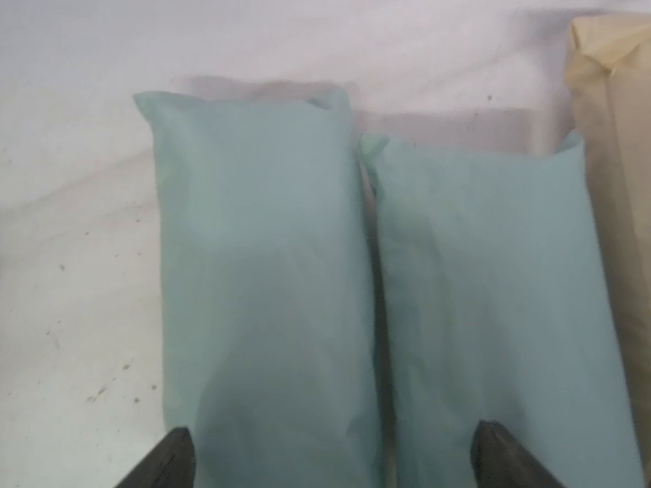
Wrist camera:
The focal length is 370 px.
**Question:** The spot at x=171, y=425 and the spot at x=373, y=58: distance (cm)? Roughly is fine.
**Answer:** 16 centimeters

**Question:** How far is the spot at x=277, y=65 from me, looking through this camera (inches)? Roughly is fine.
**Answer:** 7 inches

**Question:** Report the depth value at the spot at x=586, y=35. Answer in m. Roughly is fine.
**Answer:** 0.13 meters

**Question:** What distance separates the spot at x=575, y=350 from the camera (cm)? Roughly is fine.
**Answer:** 10 centimeters

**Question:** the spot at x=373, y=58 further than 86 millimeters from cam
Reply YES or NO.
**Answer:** YES

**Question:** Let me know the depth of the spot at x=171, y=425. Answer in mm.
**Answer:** 109 millimeters

